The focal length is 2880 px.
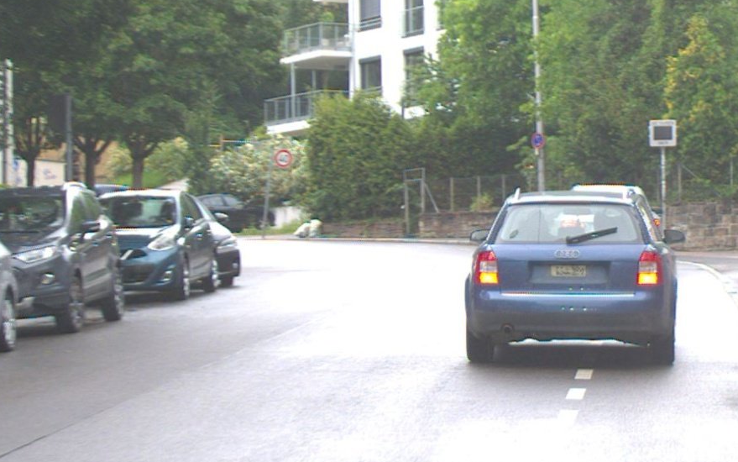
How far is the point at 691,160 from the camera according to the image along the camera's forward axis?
231 feet

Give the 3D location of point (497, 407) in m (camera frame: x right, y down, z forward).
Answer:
(0.88, 1.19, 19.60)

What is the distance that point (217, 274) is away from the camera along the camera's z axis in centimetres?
3944

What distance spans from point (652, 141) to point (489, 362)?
49.8 m

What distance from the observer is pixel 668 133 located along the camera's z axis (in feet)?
229

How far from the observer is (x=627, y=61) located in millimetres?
73720

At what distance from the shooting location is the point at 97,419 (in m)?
18.4

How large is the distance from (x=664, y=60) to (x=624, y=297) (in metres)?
50.5

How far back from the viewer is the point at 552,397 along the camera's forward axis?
20.4 meters

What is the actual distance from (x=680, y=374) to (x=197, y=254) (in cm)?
1657

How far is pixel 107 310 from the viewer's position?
3179 centimetres

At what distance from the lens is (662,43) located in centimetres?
7594

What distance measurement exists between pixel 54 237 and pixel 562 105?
47121 mm

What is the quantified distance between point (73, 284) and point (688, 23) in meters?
42.9

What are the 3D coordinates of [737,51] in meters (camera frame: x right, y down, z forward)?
(8.98, -4.35, 70.26)

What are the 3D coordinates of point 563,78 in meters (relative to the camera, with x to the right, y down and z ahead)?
(5.31, -4.13, 78.45)

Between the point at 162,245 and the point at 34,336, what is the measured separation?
10.6 meters

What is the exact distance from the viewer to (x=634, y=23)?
77304 mm
